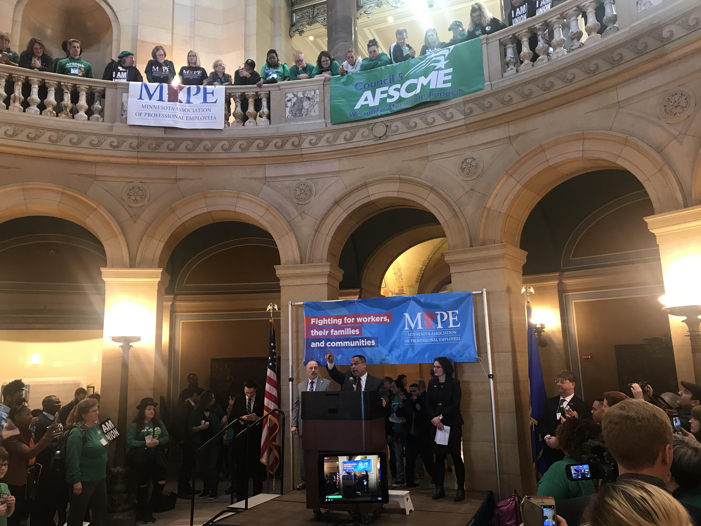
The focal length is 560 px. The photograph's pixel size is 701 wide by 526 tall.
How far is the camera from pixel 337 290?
30.9 feet

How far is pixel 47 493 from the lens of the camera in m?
6.60

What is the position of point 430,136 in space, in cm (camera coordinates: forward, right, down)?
(877, 125, -198)

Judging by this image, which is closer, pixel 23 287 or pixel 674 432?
pixel 674 432

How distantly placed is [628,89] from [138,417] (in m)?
7.85

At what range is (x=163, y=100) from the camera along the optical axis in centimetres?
956

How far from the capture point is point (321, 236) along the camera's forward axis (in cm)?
923

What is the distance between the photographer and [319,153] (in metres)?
9.39

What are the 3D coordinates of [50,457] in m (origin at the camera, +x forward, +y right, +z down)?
(6.66, -3.58, 2.32)

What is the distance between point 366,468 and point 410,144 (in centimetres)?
551

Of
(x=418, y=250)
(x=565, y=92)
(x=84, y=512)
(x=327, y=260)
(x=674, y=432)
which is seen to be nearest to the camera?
(x=674, y=432)

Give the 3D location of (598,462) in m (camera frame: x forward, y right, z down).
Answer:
(2.30, 1.02, 0.82)

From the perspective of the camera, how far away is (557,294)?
10961 millimetres

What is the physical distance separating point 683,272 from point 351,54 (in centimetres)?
629

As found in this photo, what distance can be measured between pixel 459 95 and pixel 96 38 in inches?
379

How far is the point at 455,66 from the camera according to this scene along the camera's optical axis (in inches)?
338

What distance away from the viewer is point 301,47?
54.6 ft

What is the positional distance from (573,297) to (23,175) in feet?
32.9

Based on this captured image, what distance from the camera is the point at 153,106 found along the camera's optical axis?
9500 millimetres

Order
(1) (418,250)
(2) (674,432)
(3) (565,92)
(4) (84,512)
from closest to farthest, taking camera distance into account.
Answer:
(2) (674,432) < (4) (84,512) < (3) (565,92) < (1) (418,250)

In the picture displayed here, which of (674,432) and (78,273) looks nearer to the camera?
(674,432)

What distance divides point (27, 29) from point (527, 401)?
13.0m

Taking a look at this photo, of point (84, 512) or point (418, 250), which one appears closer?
point (84, 512)
